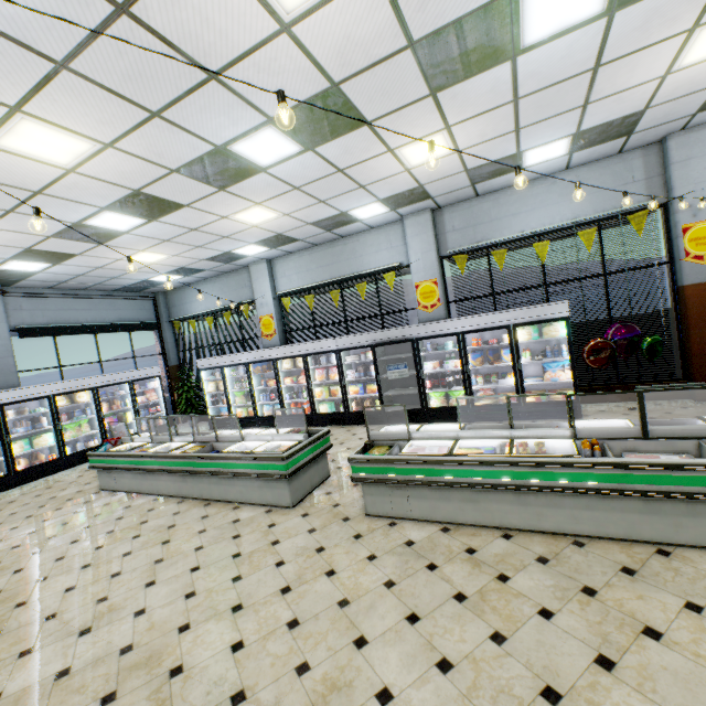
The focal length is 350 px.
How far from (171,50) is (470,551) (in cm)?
539

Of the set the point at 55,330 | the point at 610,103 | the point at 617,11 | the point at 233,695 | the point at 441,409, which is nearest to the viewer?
the point at 233,695

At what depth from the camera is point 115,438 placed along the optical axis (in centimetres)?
733

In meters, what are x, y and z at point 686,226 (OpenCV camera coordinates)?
(6.16, -2.33, 6.51)

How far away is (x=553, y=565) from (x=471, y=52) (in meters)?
5.08

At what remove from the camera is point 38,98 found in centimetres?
341

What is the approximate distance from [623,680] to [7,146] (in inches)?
285

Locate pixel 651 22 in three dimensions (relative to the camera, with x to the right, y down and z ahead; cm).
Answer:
(311, -345, 368)

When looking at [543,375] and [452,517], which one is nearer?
[452,517]

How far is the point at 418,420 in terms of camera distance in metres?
8.29

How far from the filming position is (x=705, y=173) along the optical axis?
6.33 metres

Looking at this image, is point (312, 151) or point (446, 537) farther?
point (312, 151)

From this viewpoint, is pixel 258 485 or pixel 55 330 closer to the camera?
pixel 258 485

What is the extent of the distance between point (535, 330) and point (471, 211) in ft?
10.6

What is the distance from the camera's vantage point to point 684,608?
8.20 ft

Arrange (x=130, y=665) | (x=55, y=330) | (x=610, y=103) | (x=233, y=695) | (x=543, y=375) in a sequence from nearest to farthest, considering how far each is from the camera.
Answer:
(x=233, y=695) < (x=130, y=665) < (x=610, y=103) < (x=543, y=375) < (x=55, y=330)

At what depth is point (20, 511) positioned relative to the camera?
21.7 ft

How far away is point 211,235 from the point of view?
314 inches

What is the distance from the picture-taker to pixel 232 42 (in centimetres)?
313

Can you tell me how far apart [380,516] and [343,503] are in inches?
27.5

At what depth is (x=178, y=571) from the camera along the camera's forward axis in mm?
3902

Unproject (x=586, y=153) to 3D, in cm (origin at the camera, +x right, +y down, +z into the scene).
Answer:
(447, -381, 676)

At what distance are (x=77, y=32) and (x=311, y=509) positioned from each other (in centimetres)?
540
